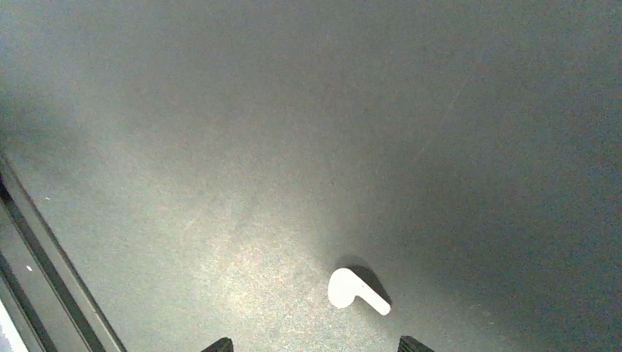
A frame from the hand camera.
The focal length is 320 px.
(1) I want to know how far pixel (x=80, y=117) is from the camera.
1) 18.8 inches 2) 39.9 inches 3) 4.2 inches 4) 8.8 inches
Solution: 4
(2) Find the distance between pixel (x=585, y=240) and the camera.
1) 8.0 inches 2) 5.6 inches
Solution: 2
(3) What is the true 3D distance from pixel (x=315, y=192) to pixel (x=585, y=240)?
1) 2.3 inches 2) 5.0 inches 3) 3.4 inches 4) 1.5 inches
Solution: 2
(4) what is distance between pixel (x=352, y=188) and pixel (x=80, y=117)
1) 3.7 inches 2) 1.8 inches 3) 7.9 inches 4) 0.8 inches
Solution: 3
(5) How far is pixel (x=587, y=174) from me, looking through this camera?
1) 1.9 inches 2) 3.3 inches 3) 5.7 inches
Solution: 3
(6) please estimate depth for pixel (x=234, y=333)
1) 2.0 inches 2) 3.7 inches 3) 1.1 inches 4) 7.0 inches
Solution: 4
(7) Along the viewing direction, how far away is pixel (x=315, y=192)?
1) 11.9 inches 2) 6.9 inches
Solution: 2
